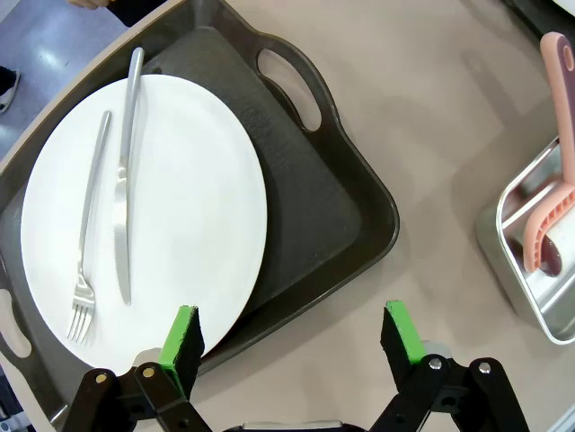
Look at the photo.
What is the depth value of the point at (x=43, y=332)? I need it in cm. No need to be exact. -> 26 centimetres
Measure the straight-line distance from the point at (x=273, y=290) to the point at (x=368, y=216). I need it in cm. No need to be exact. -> 9 centimetres
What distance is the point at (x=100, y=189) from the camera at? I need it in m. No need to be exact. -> 0.25 metres
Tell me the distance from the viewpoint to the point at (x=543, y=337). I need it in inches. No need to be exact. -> 8 inches
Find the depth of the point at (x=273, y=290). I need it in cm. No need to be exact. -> 24 centimetres
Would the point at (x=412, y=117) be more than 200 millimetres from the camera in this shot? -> Yes
